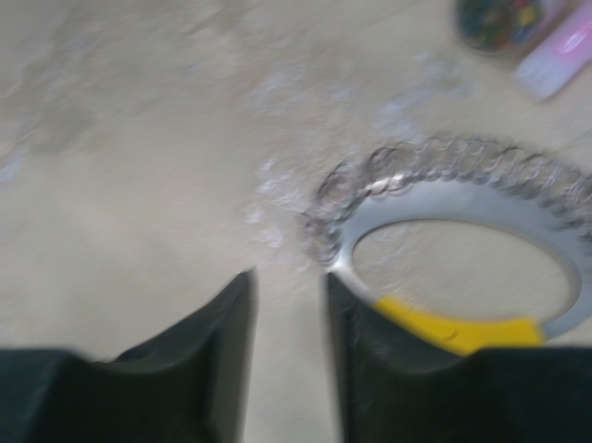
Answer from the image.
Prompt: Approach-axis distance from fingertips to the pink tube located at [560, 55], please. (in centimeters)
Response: roughly 11.7 centimeters

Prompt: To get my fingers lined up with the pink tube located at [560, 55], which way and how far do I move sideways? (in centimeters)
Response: right: 14.2 centimeters

